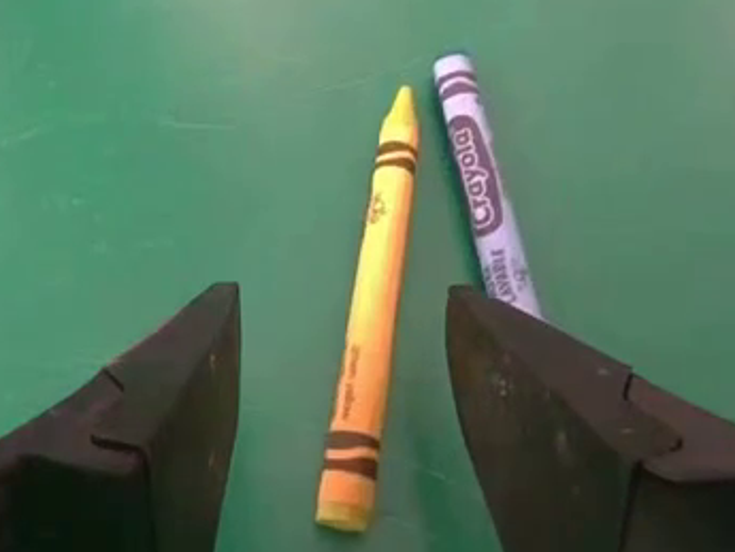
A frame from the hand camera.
Distance of the yellow crayon at (367, 312) from the gripper fingertips? Tell me briefly.
Answer: 1.4cm in a straight line.
Is the blue crayon at (484, 188) on the left or right of the gripper as seen in the photo? Tell me briefly.
Answer: Easy: right.
The blue crayon at (484, 188): still ahead of the fingertips after they advance 7cm in the direction they face? (Y/N)
Answer: N
